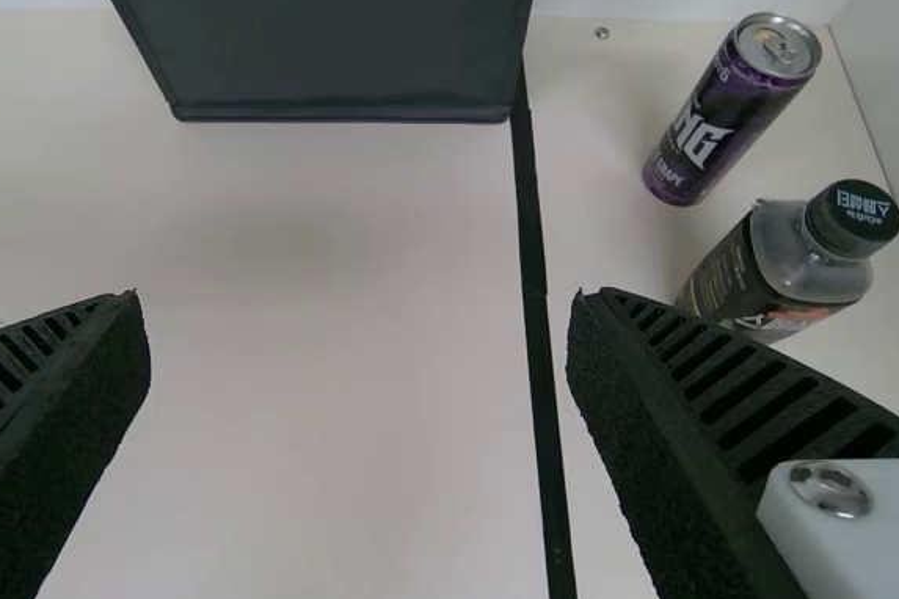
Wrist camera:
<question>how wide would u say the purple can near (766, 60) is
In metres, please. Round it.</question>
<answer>about 0.05 m</answer>
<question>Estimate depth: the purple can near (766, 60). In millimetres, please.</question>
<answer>about 377 mm</answer>
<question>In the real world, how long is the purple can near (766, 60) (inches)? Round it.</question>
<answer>about 6 in</answer>
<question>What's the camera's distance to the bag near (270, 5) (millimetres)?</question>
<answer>about 401 mm</answer>
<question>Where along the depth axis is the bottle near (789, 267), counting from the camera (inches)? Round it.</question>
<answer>about 13 in</answer>
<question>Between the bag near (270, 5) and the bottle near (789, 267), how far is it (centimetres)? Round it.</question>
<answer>about 35 cm</answer>
